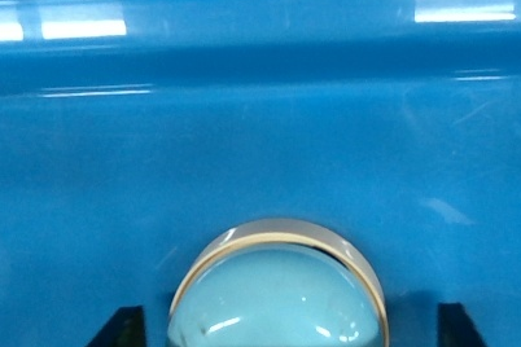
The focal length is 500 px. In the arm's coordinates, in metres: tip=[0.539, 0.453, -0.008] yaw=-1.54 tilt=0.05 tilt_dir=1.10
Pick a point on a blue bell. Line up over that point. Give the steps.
Blue bell: at (276, 326)
Going straight down, the gripper lands at: (291, 313)
Offset right in the picture ≈ 0.002 m
Offset up in the picture ≈ 0.017 m, after correcting for the viewing angle (in raw pixels, the point is below the landing spot)
Picture right, in the arm's axes = (cos(yaw), sin(yaw)) = (cos(-1.54), sin(-1.54)) = (0.031, -1.000)
Picture up, in the arm's axes = (-sin(yaw), cos(yaw)) = (1.000, 0.031)
Move = offset right × picture right + offset up × picture up = 0.002 × (0.031, -1.000) + 0.017 × (1.000, 0.031) = (0.017, -0.001) m
Goal = tip + move = (0.539, 0.453) + (0.017, -0.001) = (0.556, 0.452) m
Distance to move = √(0.017² + (-0.001)²) = 0.017 m
Already lined up (within 0.02 m)? 0.017 < 0.02, so yes
